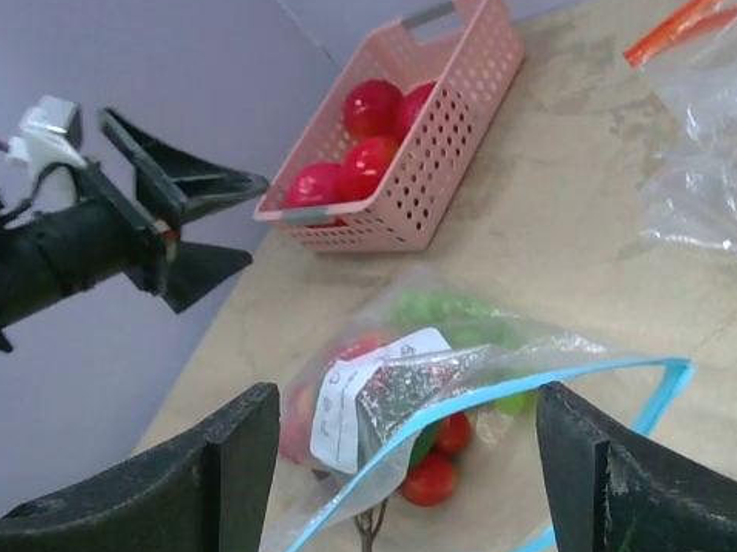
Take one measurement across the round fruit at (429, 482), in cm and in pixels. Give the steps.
Real size ≈ 3.4 cm
Endpoints: (411, 501), (449, 463)
Size in the image = sqrt((449 - 411)^2 + (501 - 463)^2) = 54 px
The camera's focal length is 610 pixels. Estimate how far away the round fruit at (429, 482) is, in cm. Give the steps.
Depth = focal length * real size / size in the image = 610 * 3.4 / 54 = 38.4 cm
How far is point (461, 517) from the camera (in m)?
0.392
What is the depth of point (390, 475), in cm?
28.5
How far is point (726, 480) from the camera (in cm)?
8.8
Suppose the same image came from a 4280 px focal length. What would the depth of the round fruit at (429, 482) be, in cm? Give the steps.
Depth = focal length * real size / size in the image = 4280 * 3.4 / 54 = 269.5 cm
